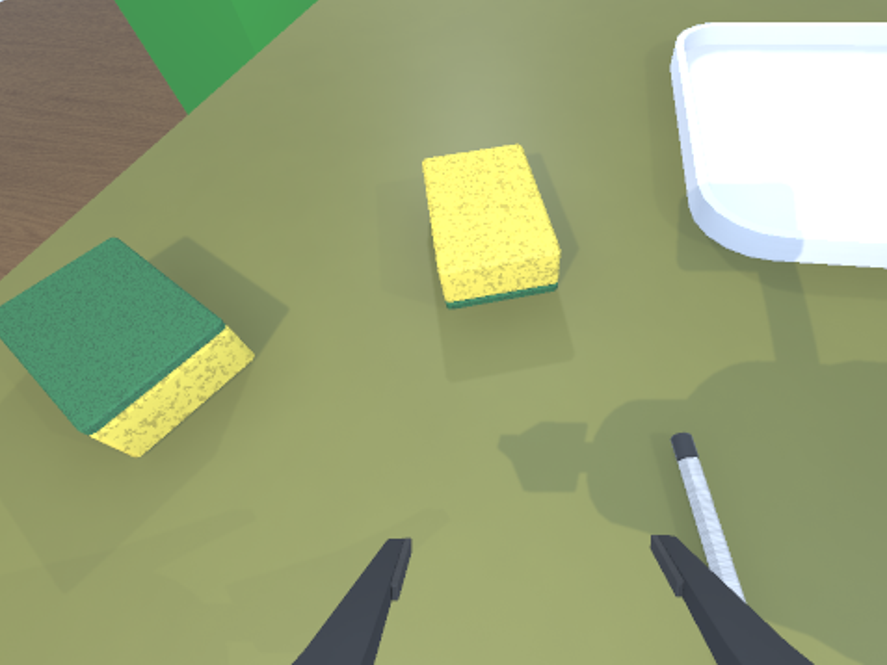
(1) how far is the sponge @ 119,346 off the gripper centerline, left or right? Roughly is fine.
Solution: Probably 19 cm to the left.
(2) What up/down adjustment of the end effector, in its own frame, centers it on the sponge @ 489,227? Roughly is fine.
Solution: That's 10 cm up, gripper frame.
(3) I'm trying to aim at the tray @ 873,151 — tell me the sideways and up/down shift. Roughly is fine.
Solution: That's 25 cm to the right and 15 cm up.
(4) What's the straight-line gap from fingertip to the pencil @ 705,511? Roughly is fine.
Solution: It's 9 cm.
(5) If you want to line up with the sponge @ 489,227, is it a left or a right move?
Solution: Left, that's it.
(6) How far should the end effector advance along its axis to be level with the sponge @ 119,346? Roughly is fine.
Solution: Approximately 9 cm.
